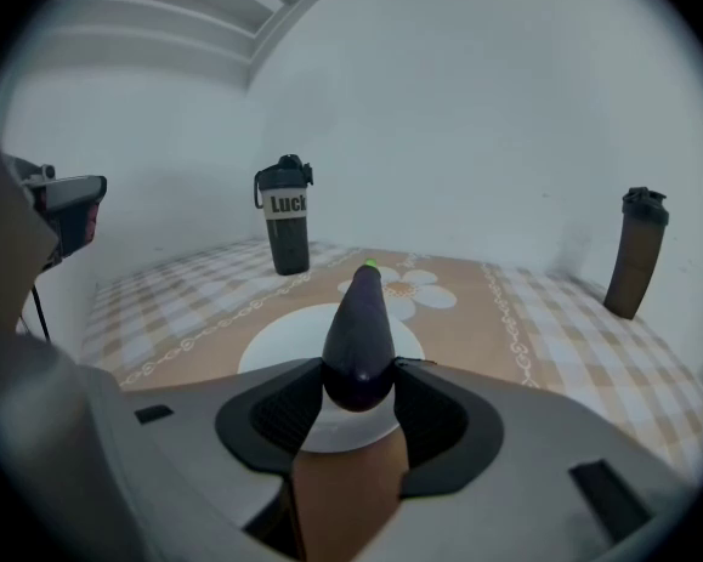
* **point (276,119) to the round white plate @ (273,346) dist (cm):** 73
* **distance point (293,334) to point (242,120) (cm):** 90
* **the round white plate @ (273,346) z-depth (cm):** 16
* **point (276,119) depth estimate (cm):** 49
